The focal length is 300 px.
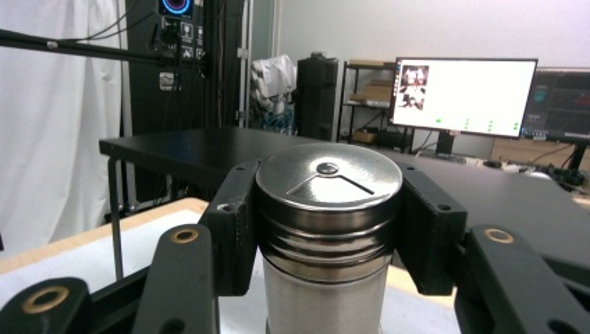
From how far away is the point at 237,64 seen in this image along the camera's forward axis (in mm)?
2524

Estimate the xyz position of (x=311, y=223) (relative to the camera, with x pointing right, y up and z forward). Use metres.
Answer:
(0.004, -0.013, 0.070)

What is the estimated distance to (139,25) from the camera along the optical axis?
175.7cm

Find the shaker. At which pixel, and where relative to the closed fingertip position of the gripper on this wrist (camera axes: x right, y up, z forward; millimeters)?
(327, 223), offset (-1, -5, -43)

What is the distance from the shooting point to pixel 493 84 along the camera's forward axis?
1391 millimetres

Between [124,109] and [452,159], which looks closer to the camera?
[452,159]

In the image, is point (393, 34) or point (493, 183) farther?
point (393, 34)

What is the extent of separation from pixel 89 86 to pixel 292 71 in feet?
5.909

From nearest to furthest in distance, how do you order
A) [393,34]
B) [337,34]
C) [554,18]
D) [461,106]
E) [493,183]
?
[493,183], [461,106], [554,18], [393,34], [337,34]

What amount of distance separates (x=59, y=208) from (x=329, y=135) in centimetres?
195.2

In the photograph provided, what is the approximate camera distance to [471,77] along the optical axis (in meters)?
1.430

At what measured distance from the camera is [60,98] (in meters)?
1.451

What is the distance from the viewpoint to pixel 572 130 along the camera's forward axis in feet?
4.283

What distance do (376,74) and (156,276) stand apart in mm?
3465

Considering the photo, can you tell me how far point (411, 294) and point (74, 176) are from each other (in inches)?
67.33

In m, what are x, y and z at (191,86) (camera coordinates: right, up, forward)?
(-0.707, 0.549, 2.066)

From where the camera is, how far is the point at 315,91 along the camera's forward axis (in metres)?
2.491

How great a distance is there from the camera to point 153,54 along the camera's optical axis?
115.4cm
